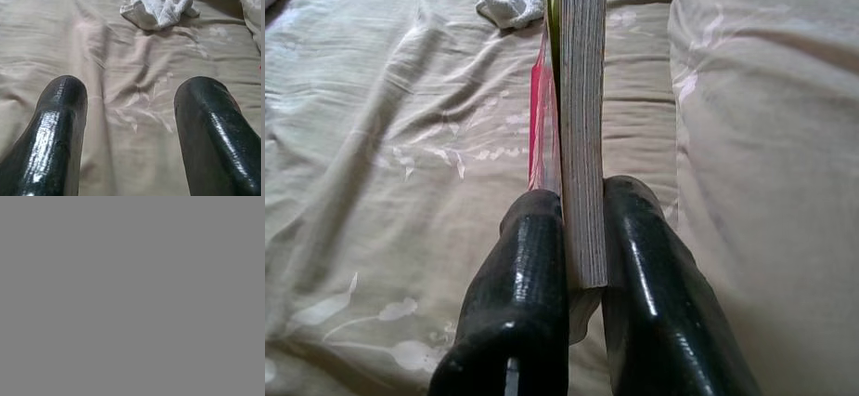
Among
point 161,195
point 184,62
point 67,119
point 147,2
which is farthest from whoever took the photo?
point 147,2

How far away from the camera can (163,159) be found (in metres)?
0.416

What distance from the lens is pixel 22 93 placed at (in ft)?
1.463

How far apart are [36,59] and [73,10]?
0.611 feet

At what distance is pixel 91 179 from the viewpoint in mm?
366

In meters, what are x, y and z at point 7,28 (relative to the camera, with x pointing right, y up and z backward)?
(-0.239, 0.135, -0.555)

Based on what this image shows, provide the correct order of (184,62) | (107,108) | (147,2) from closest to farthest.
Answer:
(107,108) < (184,62) < (147,2)

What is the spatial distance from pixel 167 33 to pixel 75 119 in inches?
23.59

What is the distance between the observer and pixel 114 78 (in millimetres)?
512

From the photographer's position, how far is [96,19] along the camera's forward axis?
632 millimetres

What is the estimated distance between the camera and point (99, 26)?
2.016 ft

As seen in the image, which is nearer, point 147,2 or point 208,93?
point 208,93

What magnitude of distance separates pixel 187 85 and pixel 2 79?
423 millimetres

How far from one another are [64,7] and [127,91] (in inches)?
10.98

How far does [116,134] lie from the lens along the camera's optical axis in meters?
0.428

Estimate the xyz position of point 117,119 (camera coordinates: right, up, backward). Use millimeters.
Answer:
(-20, -32, -449)

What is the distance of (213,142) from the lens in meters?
0.072

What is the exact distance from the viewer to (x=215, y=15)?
2.395 feet

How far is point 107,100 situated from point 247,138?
0.407 metres

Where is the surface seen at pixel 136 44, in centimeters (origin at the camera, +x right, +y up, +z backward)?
(1.1, 10.9, -60.2)

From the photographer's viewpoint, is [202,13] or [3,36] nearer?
[3,36]

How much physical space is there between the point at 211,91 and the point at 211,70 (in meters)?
0.521

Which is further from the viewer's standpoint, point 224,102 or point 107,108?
point 107,108
